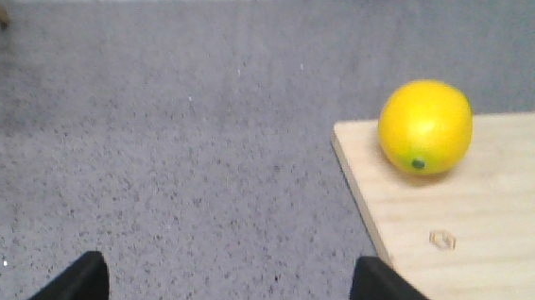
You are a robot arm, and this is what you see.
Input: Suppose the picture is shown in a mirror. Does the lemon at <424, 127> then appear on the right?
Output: no
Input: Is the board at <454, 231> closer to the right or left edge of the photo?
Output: right
